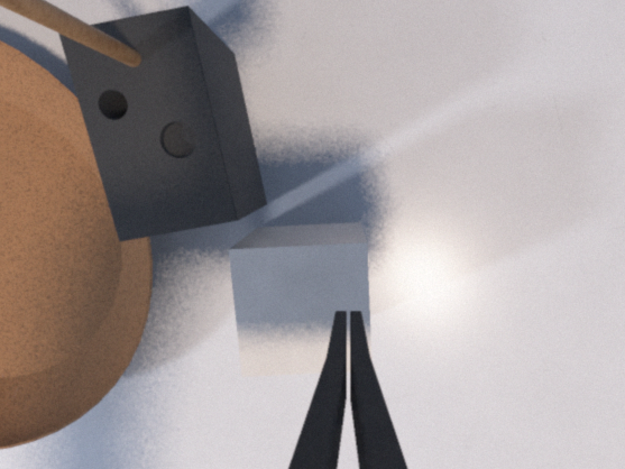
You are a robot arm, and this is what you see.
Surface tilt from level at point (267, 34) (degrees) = 0°
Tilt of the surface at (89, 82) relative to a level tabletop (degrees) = 0°
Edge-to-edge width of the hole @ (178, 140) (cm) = 1.4 cm
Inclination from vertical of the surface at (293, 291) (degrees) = 90°
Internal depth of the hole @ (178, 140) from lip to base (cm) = 0.3 cm
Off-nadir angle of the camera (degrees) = 11°
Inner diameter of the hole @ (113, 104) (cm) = 1.1 cm
